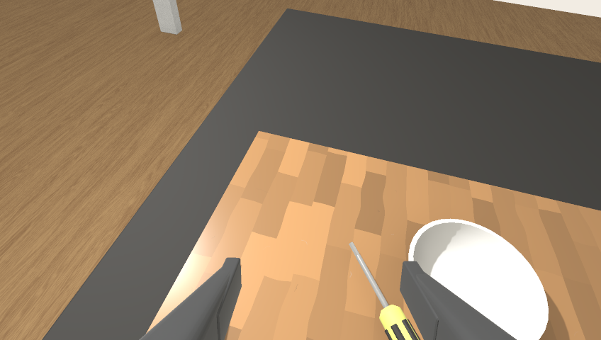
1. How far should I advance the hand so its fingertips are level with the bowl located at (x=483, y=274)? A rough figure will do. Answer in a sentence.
To be level with the bowl located at (x=483, y=274), the gripper must still advance 5 cm.
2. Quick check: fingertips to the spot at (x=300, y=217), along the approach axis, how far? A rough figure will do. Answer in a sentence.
The approach depth from the fingertips to the spot at (x=300, y=217) is about 8 cm.
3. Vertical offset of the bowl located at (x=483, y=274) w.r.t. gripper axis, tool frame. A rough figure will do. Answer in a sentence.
According to the wrist camera, the bowl located at (x=483, y=274) sits relative to the claw's center line at 3 cm down.
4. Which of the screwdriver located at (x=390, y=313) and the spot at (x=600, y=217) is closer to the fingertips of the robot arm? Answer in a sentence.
Considering the screwdriver located at (x=390, y=313) and the spot at (x=600, y=217), the one nearest the gripper tips turns out to be the screwdriver located at (x=390, y=313).
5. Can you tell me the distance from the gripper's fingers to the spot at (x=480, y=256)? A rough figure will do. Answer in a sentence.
The distance separating the spot at (x=480, y=256) from the fingertips is 13 cm.
